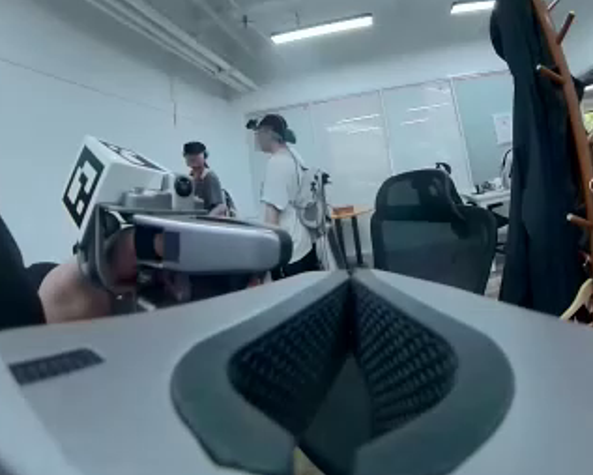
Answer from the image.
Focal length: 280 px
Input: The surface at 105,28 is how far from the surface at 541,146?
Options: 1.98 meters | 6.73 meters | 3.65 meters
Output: 3.65 meters
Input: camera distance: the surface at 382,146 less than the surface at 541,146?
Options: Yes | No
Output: No
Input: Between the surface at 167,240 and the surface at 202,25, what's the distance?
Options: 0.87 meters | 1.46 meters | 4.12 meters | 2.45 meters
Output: 4.12 meters
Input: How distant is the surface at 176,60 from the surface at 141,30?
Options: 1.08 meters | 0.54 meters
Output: 1.08 meters
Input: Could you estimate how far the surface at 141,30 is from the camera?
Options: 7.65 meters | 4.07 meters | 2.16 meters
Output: 2.16 meters
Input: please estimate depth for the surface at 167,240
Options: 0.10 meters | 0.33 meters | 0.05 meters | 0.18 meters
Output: 0.18 meters
